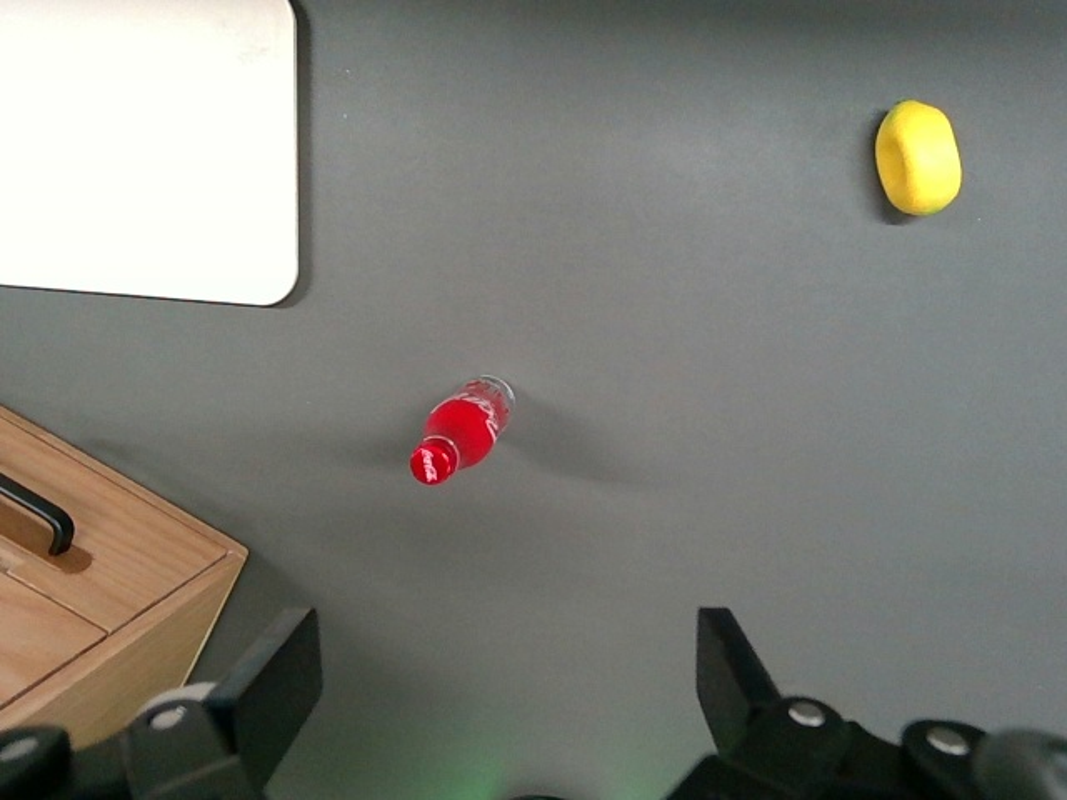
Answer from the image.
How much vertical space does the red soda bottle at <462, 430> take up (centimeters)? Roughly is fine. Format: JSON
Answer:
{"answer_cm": 19}
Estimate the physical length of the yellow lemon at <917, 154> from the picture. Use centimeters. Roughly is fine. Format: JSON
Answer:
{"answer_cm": 9}
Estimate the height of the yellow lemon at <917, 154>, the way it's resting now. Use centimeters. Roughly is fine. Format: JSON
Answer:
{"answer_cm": 4}
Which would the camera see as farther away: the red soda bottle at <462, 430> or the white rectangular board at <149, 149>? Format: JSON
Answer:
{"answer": "white rectangular board"}
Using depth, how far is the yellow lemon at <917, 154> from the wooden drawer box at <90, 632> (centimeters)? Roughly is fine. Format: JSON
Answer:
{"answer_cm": 71}
